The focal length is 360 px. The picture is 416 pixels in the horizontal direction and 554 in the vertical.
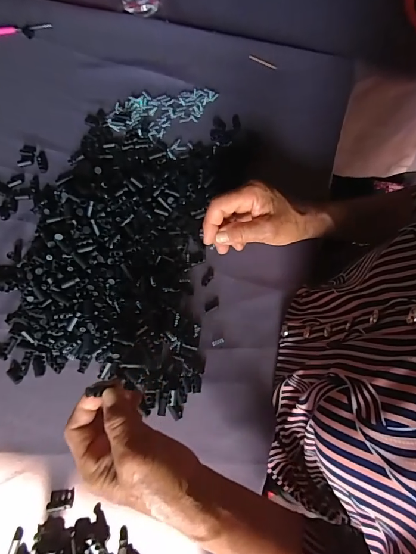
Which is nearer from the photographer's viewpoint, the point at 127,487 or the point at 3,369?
the point at 127,487

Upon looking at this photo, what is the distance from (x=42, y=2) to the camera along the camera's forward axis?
564 millimetres

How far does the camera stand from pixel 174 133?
1.615 feet

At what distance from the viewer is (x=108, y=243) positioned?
0.43 meters

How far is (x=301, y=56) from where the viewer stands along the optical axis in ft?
1.76

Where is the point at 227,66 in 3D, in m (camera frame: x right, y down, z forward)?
(0.030, -0.312, 0.528)

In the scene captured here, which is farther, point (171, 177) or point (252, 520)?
point (171, 177)

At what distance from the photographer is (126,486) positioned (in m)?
0.25

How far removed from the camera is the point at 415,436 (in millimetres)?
184

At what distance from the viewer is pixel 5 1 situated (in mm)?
570

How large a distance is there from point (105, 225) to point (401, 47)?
51.0cm

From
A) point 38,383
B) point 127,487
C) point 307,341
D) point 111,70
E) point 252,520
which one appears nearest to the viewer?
point 127,487

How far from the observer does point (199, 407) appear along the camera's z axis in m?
0.38

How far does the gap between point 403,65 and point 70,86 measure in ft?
1.62

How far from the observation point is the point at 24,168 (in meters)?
0.48

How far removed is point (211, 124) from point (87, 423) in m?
0.40

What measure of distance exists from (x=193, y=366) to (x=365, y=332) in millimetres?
194

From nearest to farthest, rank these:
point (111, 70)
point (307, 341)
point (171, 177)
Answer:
1. point (307, 341)
2. point (171, 177)
3. point (111, 70)

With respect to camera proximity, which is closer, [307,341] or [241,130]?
[307,341]

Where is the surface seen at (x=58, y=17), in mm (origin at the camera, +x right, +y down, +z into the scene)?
(-231, -400, 549)

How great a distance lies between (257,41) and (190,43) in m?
0.10

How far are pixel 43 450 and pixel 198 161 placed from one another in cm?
37.7

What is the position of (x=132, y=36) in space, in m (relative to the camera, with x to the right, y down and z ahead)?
(-0.115, -0.364, 0.540)
